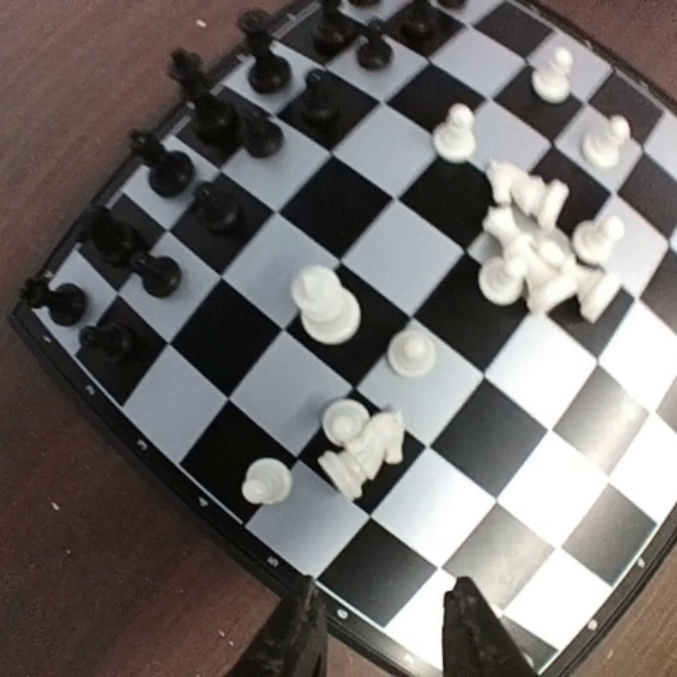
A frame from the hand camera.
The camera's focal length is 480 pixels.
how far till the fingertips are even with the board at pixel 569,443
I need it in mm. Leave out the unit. 70
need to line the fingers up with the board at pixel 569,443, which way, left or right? right
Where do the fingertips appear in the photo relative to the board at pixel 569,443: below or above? below
